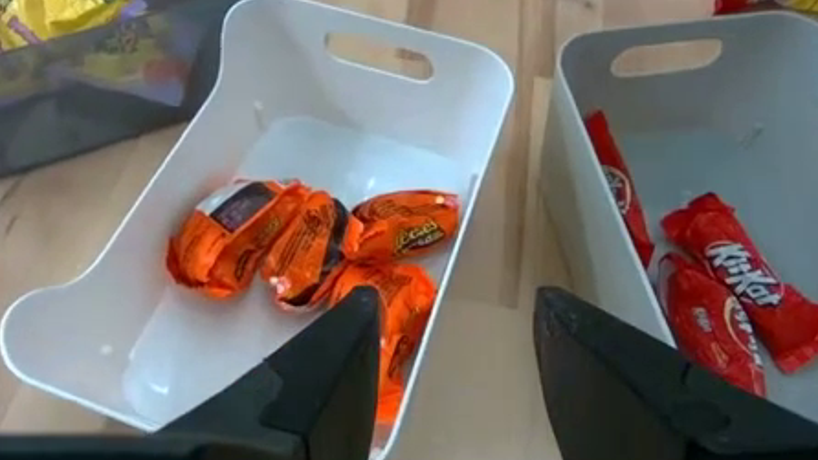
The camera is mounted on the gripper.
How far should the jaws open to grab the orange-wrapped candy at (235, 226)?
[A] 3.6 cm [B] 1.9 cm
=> A
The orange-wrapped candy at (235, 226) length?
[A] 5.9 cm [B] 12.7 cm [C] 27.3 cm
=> A
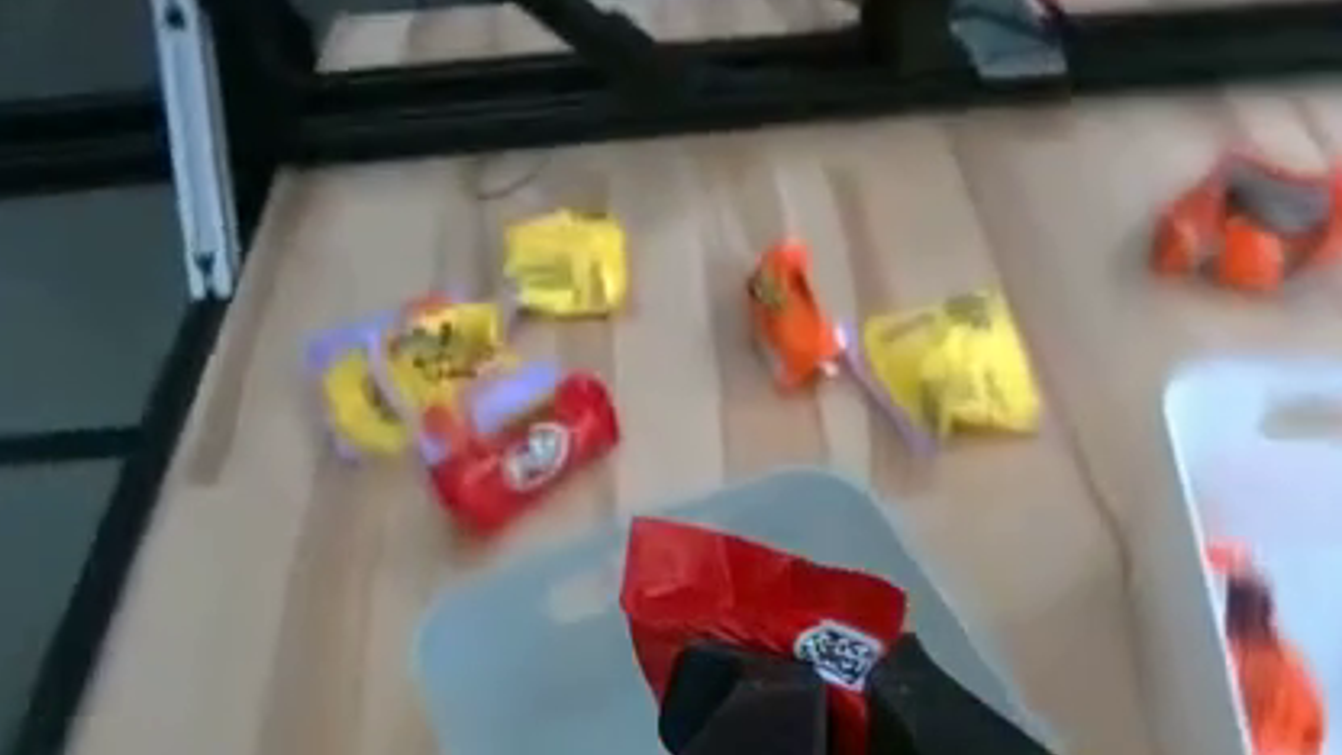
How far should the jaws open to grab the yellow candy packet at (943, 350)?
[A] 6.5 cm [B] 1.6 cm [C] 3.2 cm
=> A
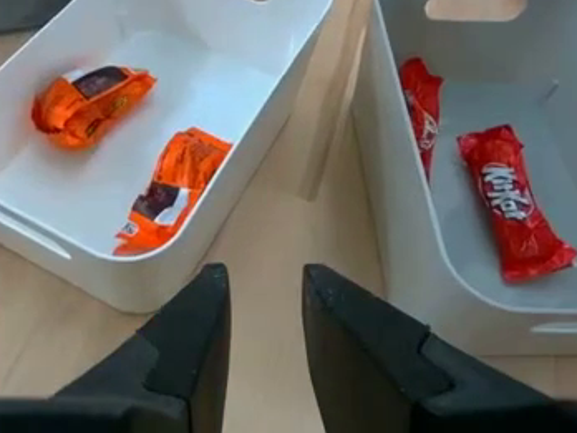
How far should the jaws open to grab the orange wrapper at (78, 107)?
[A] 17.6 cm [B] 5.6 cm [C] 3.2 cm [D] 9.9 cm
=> C
